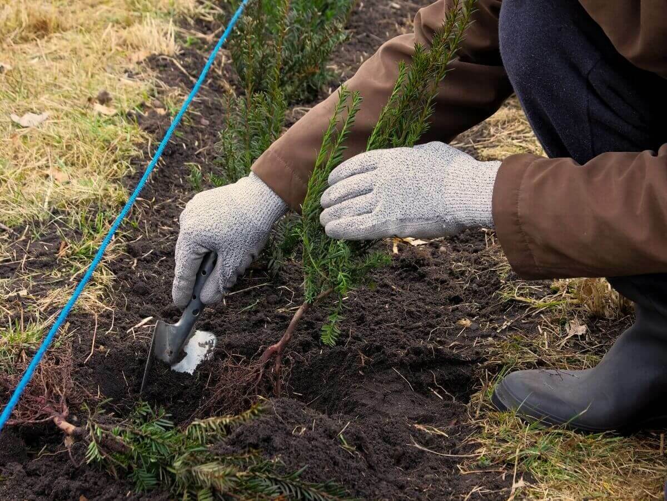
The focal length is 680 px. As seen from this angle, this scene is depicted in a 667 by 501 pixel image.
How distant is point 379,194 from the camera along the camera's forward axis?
1907 millimetres

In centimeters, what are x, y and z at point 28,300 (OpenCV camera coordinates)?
(-115, 19, 257)

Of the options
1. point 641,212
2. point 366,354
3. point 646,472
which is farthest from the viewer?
point 366,354

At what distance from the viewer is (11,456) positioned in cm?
204

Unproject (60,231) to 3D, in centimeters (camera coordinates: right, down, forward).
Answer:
(-116, -8, 290)

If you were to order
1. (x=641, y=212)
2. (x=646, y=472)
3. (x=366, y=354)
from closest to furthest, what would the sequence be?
(x=641, y=212) < (x=646, y=472) < (x=366, y=354)

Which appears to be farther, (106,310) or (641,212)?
(106,310)

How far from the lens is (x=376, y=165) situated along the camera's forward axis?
1928 millimetres

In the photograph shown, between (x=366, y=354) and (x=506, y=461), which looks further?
(x=366, y=354)

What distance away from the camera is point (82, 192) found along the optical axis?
3.09 metres

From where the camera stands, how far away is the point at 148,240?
9.77 feet

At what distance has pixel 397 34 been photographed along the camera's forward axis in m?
4.77

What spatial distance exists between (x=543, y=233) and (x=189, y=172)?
2098 mm

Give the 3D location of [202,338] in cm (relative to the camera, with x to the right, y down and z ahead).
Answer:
(-46, 31, 239)

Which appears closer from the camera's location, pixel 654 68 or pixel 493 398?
pixel 654 68

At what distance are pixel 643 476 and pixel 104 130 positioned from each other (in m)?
2.80

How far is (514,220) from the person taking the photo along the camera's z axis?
181cm

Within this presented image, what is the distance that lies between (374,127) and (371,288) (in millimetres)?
496

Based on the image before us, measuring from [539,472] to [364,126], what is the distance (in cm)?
115

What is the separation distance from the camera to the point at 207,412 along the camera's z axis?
223cm

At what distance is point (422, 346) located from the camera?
2.45 meters

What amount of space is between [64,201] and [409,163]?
71.3 inches

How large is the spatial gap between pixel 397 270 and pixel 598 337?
2.79 feet
